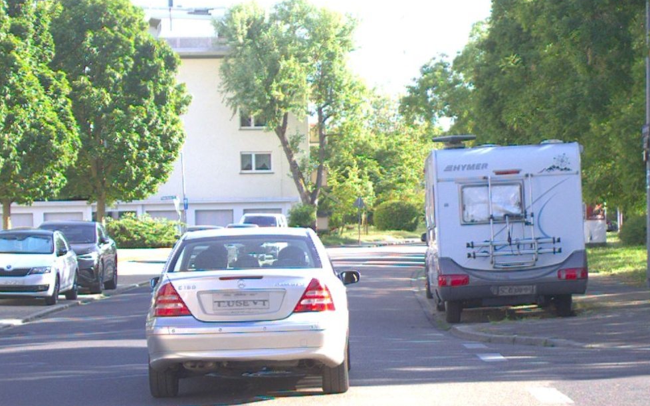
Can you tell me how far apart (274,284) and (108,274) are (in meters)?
32.7

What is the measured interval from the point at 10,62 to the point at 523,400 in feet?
183

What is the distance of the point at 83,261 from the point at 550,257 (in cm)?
1413

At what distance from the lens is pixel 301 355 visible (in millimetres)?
17926

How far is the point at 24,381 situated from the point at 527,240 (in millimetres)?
13267

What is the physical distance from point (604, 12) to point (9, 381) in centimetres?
1574

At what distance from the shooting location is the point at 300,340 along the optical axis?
1790cm

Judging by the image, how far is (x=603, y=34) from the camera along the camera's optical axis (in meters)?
35.2

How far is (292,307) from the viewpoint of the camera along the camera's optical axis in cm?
1791

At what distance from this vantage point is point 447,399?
62.0ft

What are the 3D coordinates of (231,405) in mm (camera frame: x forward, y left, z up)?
(18793, 771, -1659)

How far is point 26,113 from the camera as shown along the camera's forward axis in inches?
2840

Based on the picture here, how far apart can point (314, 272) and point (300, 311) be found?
618 millimetres

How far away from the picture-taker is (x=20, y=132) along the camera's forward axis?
7205 centimetres

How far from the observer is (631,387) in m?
19.8

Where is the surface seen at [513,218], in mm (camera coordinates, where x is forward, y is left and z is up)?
(34024, -2814, -241)

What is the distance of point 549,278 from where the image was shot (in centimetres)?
3398

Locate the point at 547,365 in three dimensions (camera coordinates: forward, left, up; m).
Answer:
(23.07, -2.25, -1.63)
